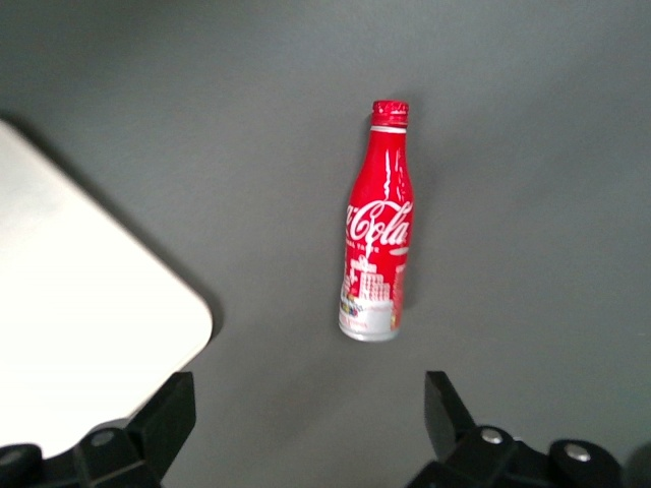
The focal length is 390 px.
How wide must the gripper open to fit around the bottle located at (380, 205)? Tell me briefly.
Roughly 1.9 inches.
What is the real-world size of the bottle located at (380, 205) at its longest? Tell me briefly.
About 7.3 inches.
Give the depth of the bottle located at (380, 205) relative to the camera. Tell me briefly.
The bottle located at (380, 205) sits about 11.2 inches away.
